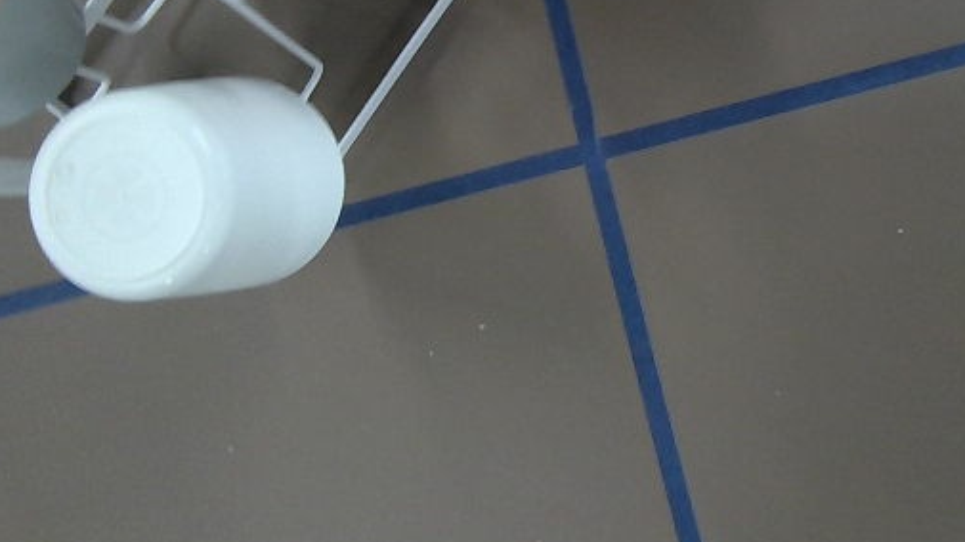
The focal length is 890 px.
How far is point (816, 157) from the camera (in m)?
0.398
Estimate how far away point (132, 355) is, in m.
0.403
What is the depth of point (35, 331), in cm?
40.5
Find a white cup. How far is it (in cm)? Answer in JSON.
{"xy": [195, 186], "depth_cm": 24.6}
